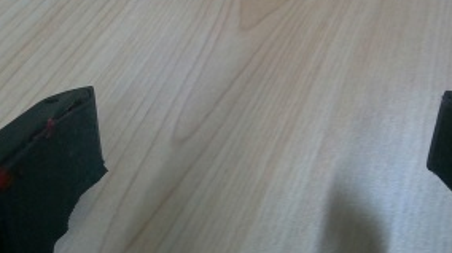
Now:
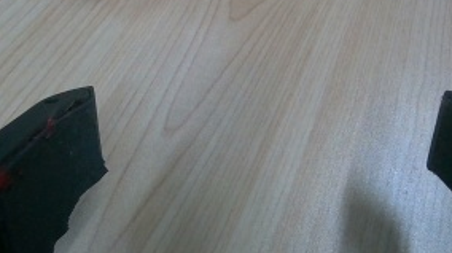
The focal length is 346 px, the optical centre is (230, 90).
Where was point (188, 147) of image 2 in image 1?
[196, 159]
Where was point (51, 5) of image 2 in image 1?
[58, 4]
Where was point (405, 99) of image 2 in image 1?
[412, 119]
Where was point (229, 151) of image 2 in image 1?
[238, 165]
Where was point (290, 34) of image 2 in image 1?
[300, 46]
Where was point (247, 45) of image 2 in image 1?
[257, 56]
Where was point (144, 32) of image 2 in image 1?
[153, 37]
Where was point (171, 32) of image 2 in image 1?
[180, 39]
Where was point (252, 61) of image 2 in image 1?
[262, 73]
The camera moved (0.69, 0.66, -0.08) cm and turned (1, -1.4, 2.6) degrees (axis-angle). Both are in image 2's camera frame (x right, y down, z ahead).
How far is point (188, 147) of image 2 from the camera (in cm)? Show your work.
Same point in image 1: (196, 159)
Lens distortion: small
Corrected for the turn = (196, 159) rotated by (-1, 1.4, -2.6) degrees = (208, 166)
Parallax in x = 208 - 188 = 20 px
Pixels from centre = 208 - 230 = -22 px
Depth = (focal length * move right - pixels from centre * move ahead) / parallax = (346 * 0.69 - (-22) * (-0.08)) / 20 = (238.74 - 1.76) / 20 = 236.98 / 20 = 11.8 cm
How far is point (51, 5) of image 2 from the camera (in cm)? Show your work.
Same point in image 1: (58, 4)
Lens distortion: small
Corrected for the turn = (58, 4) rotated by (-1, 1.4, -2.6) degrees = (66, 19)
Parallax in x = 66 - 51 = 15 px
Pixels from centre = 66 - 230 = -164 px
Depth = (focal length * move right - pixels from centre * move ahead) / parallax = (346 * 0.69 - (-164) * (-0.08)) / 15 = (238.74 - 13.12) / 15 = 225.62 / 15 = 15.0 cm
